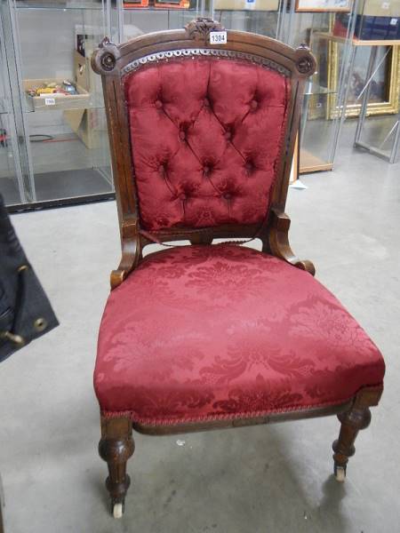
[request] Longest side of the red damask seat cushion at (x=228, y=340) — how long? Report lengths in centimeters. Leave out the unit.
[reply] 54.1
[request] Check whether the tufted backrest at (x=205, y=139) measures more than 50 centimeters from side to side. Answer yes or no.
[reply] No.
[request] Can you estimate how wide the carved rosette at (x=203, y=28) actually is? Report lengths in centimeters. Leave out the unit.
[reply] 7.8
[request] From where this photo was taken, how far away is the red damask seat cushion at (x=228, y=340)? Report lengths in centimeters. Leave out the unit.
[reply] 149.2
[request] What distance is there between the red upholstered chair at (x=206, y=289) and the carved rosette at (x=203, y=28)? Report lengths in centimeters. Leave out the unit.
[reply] 56.4
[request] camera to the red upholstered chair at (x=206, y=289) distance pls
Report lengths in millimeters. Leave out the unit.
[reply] 1632
